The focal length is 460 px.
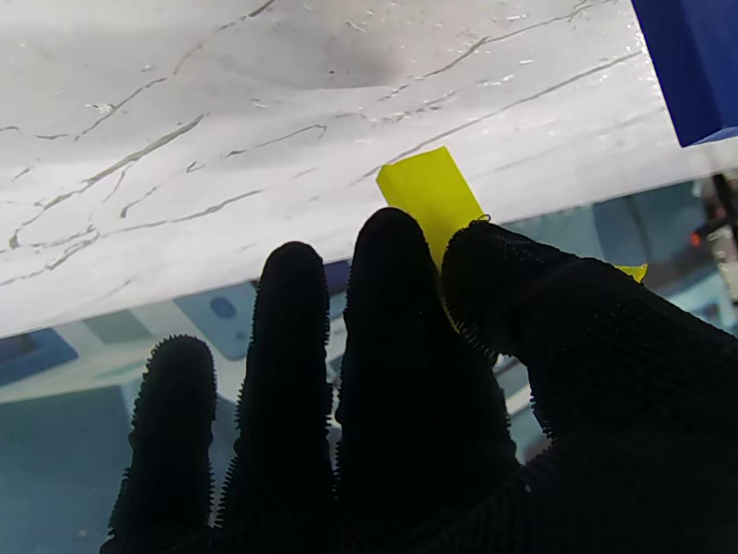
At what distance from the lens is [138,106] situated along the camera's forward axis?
0.094 m

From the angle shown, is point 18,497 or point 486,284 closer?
point 486,284

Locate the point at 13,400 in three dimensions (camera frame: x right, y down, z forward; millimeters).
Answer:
(-317, 111, 425)

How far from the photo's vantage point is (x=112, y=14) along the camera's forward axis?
2.74 inches

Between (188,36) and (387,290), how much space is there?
0.189ft

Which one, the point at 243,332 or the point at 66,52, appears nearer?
the point at 66,52

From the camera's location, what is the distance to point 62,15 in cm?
6.7

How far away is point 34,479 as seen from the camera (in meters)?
0.412

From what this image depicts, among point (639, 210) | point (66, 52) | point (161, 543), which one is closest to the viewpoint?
point (66, 52)

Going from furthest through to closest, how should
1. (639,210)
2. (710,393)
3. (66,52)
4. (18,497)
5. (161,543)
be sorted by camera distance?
1. (639,210)
2. (18,497)
3. (161,543)
4. (66,52)
5. (710,393)

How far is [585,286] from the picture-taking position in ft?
0.223

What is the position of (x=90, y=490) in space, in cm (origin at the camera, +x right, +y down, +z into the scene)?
(-25.0, 19.2, 42.4)

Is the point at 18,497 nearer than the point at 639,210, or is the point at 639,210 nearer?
the point at 18,497

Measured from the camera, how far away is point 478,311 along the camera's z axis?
81 mm

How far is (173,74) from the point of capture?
8.7cm

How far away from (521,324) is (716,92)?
0.133 ft

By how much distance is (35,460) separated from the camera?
1.368 feet

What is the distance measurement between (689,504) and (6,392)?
0.528m

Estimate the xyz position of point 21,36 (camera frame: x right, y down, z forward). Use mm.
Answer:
(-50, -35, 69)

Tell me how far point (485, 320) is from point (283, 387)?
5.3cm

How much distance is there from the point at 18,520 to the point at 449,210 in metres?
0.484

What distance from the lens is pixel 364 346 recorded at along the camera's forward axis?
0.324 ft

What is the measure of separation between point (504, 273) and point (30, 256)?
0.537 ft
